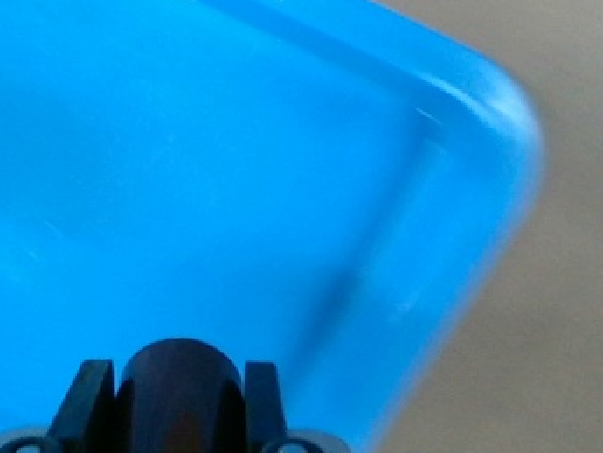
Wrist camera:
| the spot at 380,90/the capacitor at 179,411 farther from lens | the spot at 380,90 |
| farther target (the spot at 434,51, the spot at 273,443) | the spot at 434,51 |
| the spot at 21,376 vs the spot at 81,378 nearer | the spot at 81,378 |
